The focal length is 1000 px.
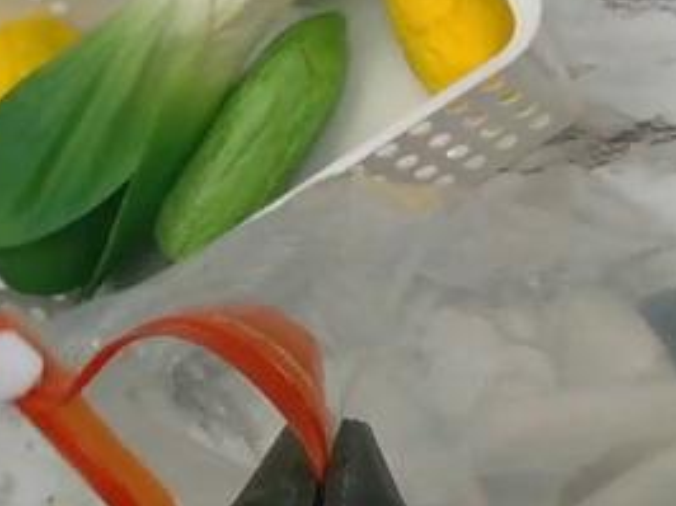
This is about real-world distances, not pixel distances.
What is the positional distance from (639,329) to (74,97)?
0.24 m

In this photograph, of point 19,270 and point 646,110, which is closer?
point 646,110

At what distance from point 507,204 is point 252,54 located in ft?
0.48

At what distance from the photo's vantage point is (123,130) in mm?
414

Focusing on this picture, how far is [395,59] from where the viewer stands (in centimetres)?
45.4

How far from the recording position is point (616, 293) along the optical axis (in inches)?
14.19

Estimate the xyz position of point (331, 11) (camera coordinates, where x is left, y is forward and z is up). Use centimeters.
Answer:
(0.2, 44.5, 10.5)

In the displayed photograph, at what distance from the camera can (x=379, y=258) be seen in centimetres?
39.2

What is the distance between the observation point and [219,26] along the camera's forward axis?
0.41m

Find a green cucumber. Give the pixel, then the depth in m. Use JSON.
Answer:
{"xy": [252, 136], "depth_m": 0.434}

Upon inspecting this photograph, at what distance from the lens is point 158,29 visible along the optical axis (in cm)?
40.9

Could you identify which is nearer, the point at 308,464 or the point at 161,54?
the point at 308,464

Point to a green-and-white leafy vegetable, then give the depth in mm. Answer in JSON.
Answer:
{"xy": [166, 39], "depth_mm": 409}

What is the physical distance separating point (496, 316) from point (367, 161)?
0.245 ft

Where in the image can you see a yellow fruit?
(13, 59)

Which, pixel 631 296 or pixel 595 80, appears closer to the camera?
pixel 631 296

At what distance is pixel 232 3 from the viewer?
1.323 ft

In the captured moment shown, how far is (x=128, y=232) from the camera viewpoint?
43.4 cm

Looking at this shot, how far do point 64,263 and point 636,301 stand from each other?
240mm

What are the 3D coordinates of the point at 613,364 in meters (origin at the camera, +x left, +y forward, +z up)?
(-0.094, 0.337, -0.038)
